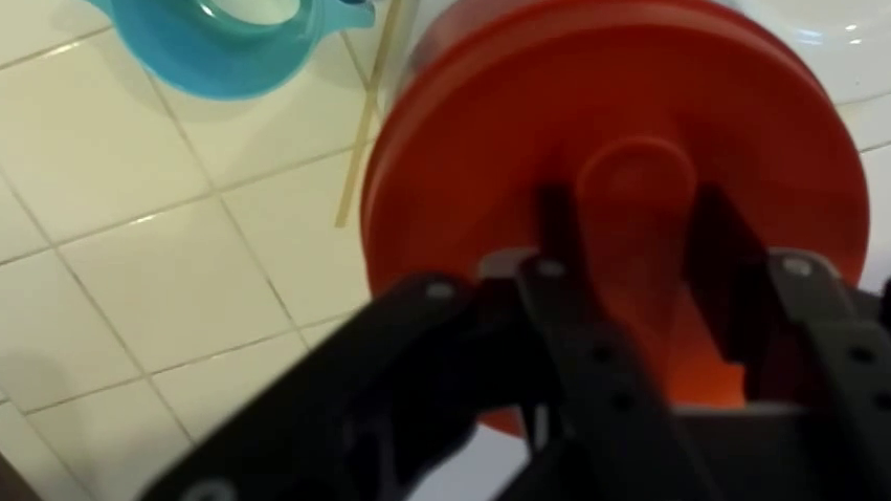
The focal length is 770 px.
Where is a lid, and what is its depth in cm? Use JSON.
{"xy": [621, 92], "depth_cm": 15.7}
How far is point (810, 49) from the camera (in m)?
0.43
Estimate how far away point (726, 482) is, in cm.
8.5
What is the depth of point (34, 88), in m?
0.43
